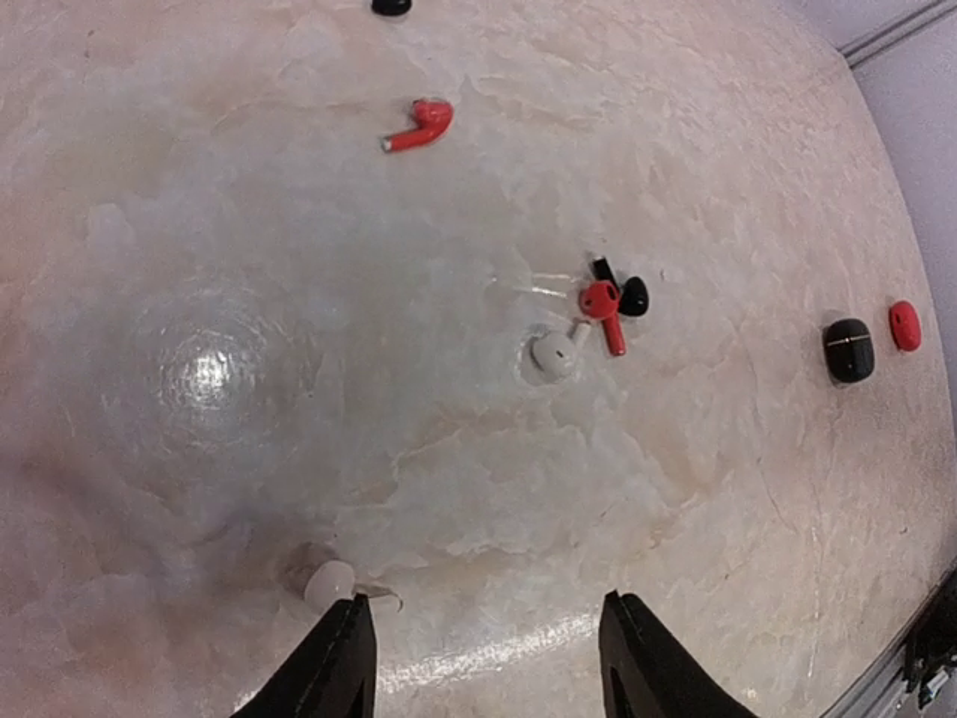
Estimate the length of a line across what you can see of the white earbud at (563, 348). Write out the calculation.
Physical size ≈ 1.5 cm
Endpoints: (558, 332), (571, 371)
Size in pixels = √((571 − 558)² + (371 − 332)²) = 41 px
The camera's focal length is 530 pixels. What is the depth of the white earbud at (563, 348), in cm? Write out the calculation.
Depth = focal length × physical size / size in pixels = 530 × 1.5 / 41 = 19.4 cm
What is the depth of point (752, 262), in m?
0.287
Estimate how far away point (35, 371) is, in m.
0.122
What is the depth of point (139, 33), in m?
0.153
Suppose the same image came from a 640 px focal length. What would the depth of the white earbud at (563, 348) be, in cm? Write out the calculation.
Depth = focal length × physical size / size in pixels = 640 × 1.5 / 41 = 23.4 cm
